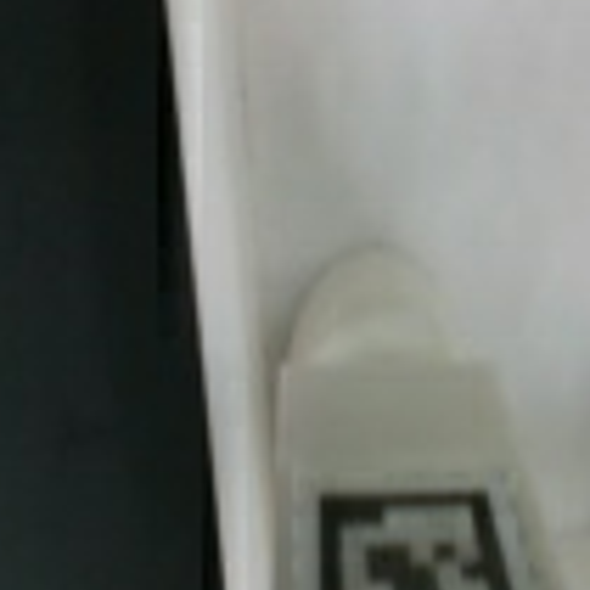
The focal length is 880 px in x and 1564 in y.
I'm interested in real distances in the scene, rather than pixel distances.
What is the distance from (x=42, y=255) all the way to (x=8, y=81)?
17mm

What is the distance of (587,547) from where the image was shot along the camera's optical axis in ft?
0.522

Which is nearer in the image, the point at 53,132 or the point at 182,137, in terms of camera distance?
the point at 182,137

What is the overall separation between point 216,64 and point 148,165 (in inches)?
1.40

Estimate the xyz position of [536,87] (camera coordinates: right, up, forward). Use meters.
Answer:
(0.041, 0.020, 0.149)

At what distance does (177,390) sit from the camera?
0.161 meters

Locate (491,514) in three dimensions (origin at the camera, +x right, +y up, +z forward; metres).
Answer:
(0.022, -0.014, 0.096)

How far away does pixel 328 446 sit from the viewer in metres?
0.108

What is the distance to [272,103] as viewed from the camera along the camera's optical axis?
0.151m

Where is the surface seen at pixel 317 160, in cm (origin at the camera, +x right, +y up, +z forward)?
(0.4, 1.3, 15.2)

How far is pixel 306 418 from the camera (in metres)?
0.114

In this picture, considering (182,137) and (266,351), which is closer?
(182,137)

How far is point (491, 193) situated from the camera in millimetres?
152

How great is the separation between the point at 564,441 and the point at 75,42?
0.093 m

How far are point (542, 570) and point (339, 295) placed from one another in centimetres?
6.8

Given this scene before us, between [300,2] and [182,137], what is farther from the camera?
[300,2]

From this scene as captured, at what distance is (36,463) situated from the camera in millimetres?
164

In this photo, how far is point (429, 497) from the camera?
3.88 inches

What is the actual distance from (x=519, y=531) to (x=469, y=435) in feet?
0.053

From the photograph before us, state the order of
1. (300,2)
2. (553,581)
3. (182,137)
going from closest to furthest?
(553,581) → (182,137) → (300,2)

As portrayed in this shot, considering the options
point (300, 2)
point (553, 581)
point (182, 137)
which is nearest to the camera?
point (553, 581)

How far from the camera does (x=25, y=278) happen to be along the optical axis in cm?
15.9

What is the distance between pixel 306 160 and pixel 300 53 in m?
0.010
